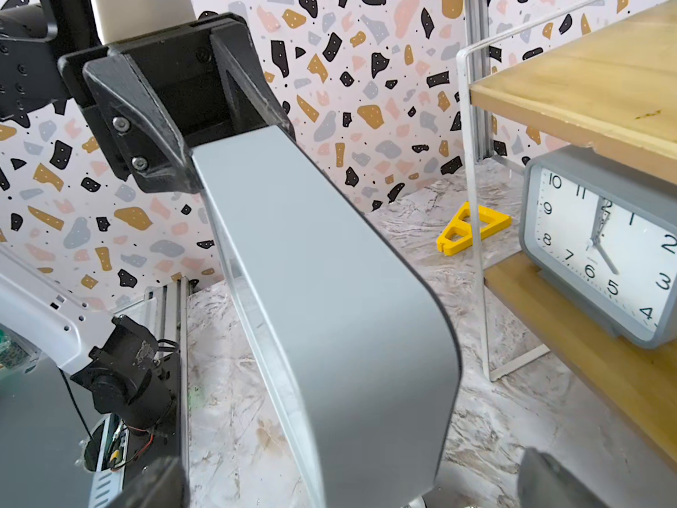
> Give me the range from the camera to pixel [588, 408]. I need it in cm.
Pixel [588, 408] sits about 42 cm away.
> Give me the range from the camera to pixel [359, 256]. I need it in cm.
Pixel [359, 256] sits about 11 cm away.
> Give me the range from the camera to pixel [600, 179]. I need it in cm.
Pixel [600, 179] sits about 28 cm away.
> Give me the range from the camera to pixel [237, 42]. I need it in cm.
Pixel [237, 42] sits about 21 cm away.
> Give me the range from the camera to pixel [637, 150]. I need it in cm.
Pixel [637, 150] sits about 18 cm away.
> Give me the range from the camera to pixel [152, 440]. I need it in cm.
Pixel [152, 440] sits about 54 cm away.
